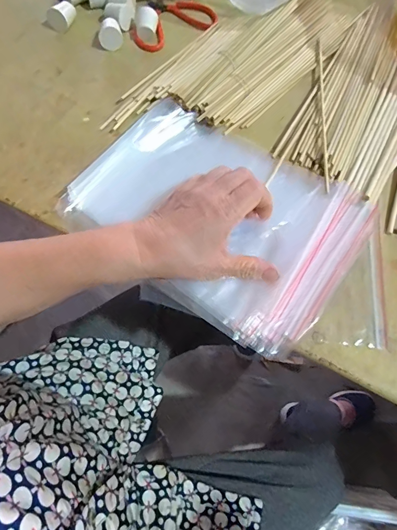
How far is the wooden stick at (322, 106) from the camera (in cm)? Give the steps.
Opposite edges: (318, 38), (327, 193)
True span ≈ 18.0 cm
Span in the image = sqrt((327 - 318)^2 + (193 - 38)^2) = 155 px
Focal length ≈ 350 px
Depth = focal length * true span / span in the image = 350 * 18.0 / 155 = 40.6 cm
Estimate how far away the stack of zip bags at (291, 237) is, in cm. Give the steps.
Opposite edges: (90, 165), (337, 288)
True span ≈ 28.0 cm
Span in the image = sqrt((337 - 90)^2 + (288 - 165)^2) = 276 px
Depth = focal length * true span / span in the image = 350 * 28.0 / 276 = 35.5 cm
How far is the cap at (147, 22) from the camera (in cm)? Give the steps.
Opposite edges: (148, 6), (143, 41)
True span ≈ 4.7 cm
Span in the image = sqrt((148 - 143)^2 + (41 - 6)^2) = 35 px
Depth = focal length * true span / span in the image = 350 * 4.7 / 35 = 47.0 cm
